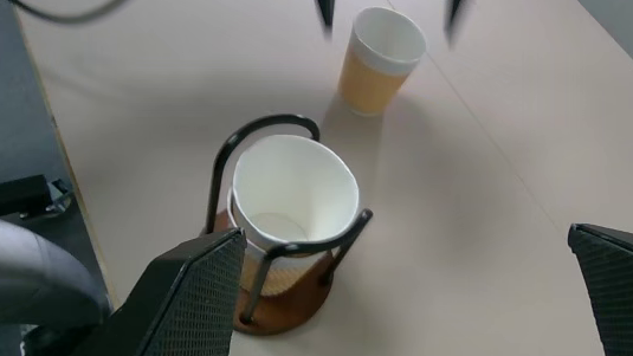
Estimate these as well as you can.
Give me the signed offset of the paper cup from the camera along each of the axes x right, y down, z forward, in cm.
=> (3.1, -13.9, 46.2)
